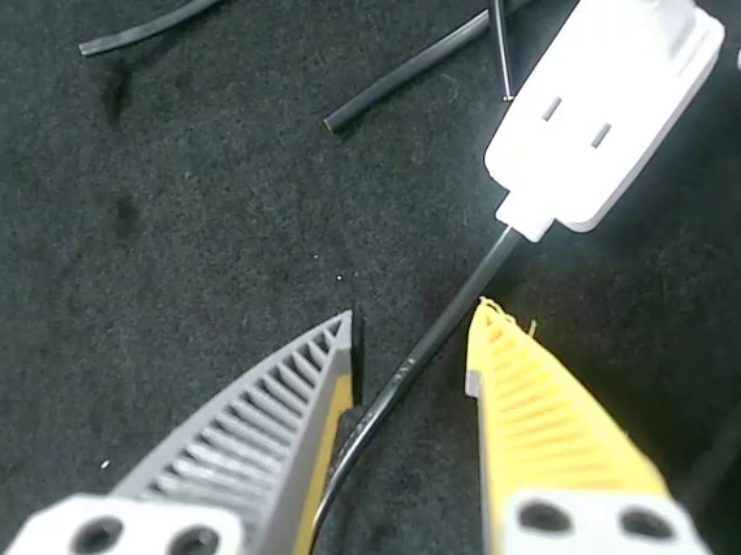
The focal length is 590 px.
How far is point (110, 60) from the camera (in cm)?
20.1
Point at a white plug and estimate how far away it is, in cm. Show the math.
Position in the image: (630, 56)
Edge pixels: (545, 54), (673, 124)
Size in pixels = sqrt((673 - 545)**2 + (124 - 54)**2) = 146 px
True size ~ 3.0 cm
Distance = focal length * true size / size in pixels = 590 * 3.0 / 146 = 12.1 cm
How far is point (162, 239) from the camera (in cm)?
18.2
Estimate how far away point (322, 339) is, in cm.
11.8
